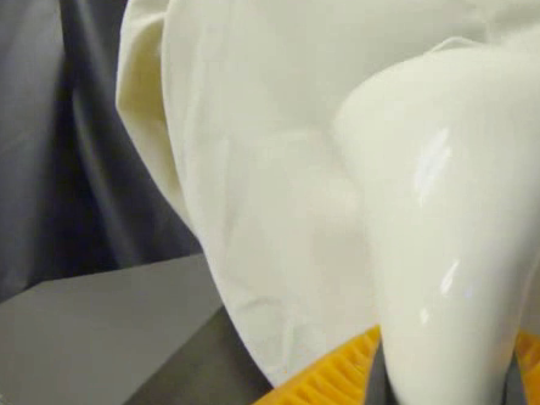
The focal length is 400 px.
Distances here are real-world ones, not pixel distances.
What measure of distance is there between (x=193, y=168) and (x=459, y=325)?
0.566 ft

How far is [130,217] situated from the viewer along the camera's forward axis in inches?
28.72

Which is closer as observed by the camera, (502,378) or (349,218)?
(502,378)

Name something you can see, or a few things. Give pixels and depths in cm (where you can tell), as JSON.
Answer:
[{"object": "shirt", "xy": [346, 16], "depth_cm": 16.5}, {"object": "garment steamer", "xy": [461, 223]}, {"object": "sleeve", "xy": [145, 52], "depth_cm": 23.4}]

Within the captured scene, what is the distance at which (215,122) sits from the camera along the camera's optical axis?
21.5 cm

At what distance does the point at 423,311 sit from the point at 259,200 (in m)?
0.119

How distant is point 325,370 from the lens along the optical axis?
115 mm

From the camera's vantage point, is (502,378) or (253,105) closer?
(502,378)

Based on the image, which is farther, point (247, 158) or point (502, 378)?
point (247, 158)

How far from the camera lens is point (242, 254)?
8.65 inches

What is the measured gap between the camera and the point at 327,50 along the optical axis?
0.569ft

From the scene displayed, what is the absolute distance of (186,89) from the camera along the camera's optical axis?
0.225m

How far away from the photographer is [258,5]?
0.644ft

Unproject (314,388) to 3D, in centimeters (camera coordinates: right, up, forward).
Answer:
(0.7, -6.1, 10.4)

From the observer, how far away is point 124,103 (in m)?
0.240

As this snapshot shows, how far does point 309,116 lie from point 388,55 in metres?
0.049

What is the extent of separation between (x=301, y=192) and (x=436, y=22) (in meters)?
0.108

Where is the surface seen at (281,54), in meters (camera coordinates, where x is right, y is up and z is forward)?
(0.001, 0.083, 0.190)
